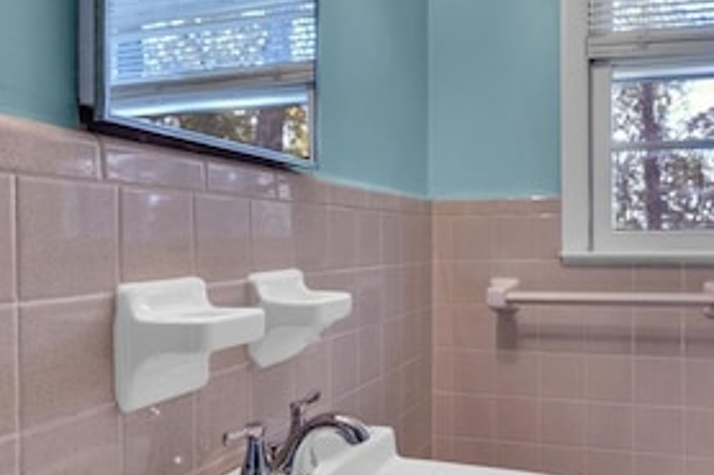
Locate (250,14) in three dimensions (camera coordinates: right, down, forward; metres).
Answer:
(-0.15, -0.33, 1.04)

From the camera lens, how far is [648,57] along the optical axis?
1.54 m

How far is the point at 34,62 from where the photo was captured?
0.72 meters

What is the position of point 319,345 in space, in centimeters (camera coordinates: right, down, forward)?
(-5, 19, 119)

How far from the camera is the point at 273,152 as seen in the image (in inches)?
41.3

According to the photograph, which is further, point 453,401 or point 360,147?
point 453,401

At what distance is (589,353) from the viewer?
156cm

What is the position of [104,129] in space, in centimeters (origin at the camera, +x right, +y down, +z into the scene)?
(-26, -11, 77)

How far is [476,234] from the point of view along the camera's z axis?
5.54 ft

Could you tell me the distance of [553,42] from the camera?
1620 mm

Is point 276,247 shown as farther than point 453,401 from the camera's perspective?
No

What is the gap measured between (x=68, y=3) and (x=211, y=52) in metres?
0.22

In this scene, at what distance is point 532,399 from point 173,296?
1073 millimetres

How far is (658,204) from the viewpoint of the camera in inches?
62.0

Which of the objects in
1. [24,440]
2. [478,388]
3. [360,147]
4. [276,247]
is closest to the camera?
[24,440]

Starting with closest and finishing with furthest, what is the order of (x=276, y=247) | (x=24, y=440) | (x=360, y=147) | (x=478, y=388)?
(x=24, y=440), (x=276, y=247), (x=360, y=147), (x=478, y=388)

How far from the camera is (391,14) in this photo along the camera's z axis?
5.05 feet

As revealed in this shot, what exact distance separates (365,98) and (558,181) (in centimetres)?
54

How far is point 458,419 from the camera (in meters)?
1.70

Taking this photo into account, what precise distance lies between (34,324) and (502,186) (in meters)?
1.21

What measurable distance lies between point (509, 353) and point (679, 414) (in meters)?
0.42

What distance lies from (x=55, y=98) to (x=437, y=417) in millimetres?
1265
